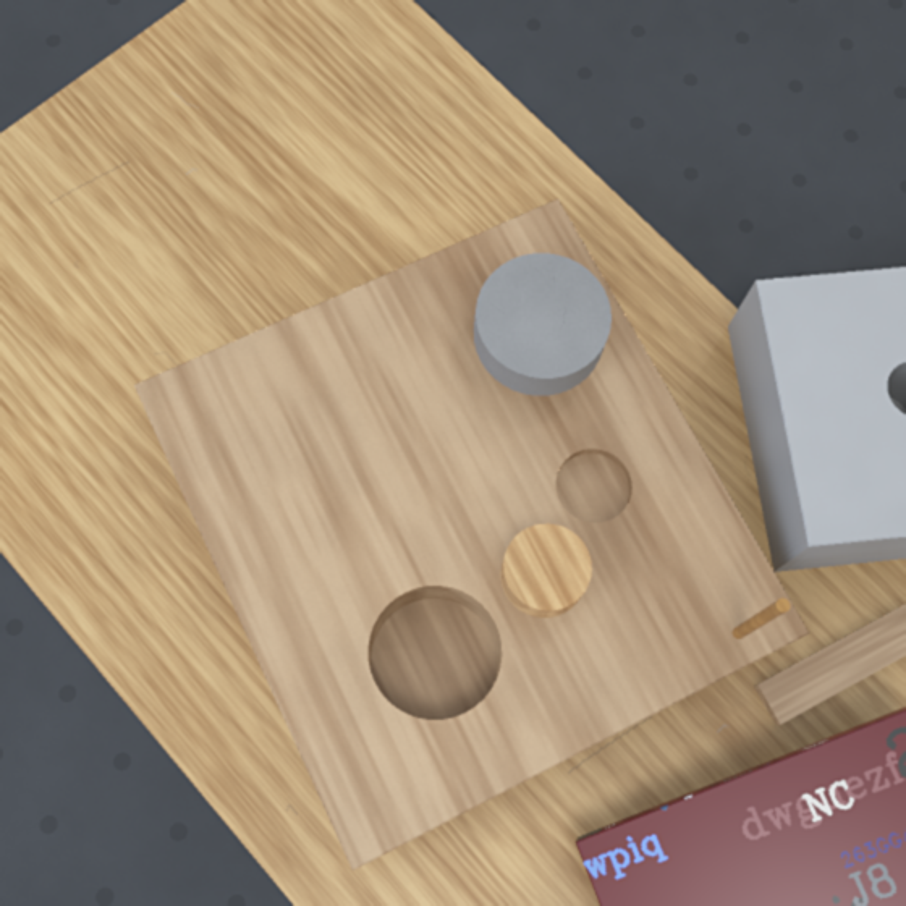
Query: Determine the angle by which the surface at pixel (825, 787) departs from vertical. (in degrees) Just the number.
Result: 80
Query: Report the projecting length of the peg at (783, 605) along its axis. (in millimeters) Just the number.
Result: 53
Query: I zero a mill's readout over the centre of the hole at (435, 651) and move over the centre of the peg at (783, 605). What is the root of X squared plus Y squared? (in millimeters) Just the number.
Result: 102
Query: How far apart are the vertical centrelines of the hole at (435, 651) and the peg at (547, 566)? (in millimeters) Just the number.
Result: 45
